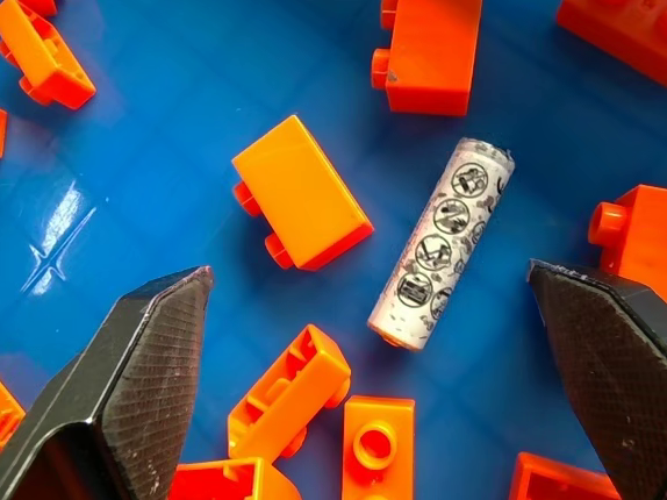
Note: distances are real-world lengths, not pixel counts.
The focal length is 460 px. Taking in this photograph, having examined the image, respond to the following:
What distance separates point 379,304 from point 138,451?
2.32 inches

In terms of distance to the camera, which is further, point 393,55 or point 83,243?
point 83,243

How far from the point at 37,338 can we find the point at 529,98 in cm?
15.6

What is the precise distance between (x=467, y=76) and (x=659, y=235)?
0.052 m

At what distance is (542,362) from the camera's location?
0.346ft

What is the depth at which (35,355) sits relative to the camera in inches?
5.38

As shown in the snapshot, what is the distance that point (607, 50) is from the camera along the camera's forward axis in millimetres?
112

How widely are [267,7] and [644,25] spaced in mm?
99

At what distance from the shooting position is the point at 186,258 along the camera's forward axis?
13.2 cm

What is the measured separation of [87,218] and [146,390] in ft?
0.312

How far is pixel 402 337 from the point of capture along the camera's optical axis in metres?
0.101

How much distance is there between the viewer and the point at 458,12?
0.105 meters

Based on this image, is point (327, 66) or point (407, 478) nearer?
point (407, 478)

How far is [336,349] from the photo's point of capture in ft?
0.368

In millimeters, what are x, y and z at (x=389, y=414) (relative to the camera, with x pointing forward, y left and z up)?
(101, -12, -36)

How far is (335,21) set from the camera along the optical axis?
0.427ft

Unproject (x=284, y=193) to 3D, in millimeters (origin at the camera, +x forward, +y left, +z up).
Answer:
(109, 12, 13)

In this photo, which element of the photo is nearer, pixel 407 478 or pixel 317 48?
pixel 407 478

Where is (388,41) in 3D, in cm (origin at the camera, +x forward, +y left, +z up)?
(12.5, -1.5, 5.7)

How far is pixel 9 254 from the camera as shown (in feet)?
0.476

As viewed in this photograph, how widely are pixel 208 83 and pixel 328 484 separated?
4.62 inches
